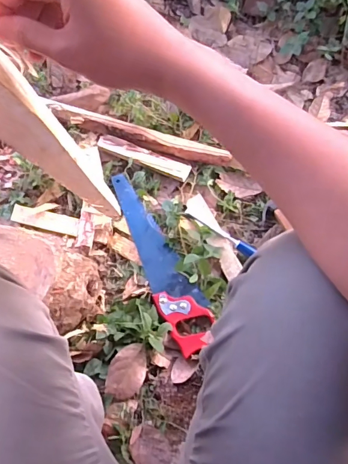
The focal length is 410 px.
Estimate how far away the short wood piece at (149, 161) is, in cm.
90.2
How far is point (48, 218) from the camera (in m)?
0.845
